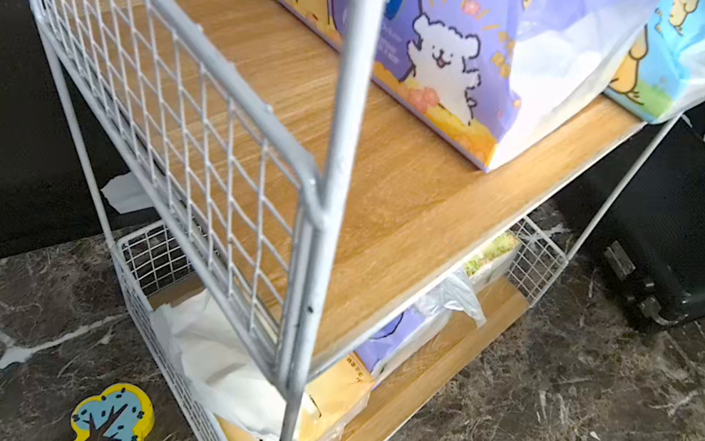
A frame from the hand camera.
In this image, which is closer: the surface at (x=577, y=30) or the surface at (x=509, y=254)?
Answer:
The surface at (x=577, y=30)
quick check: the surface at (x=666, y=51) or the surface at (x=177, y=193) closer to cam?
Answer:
The surface at (x=177, y=193)
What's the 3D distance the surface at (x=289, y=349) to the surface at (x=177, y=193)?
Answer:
Around 2.9 inches
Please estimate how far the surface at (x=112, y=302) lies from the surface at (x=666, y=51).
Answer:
Around 15.9 inches
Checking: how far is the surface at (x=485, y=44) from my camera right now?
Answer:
Around 6.2 inches
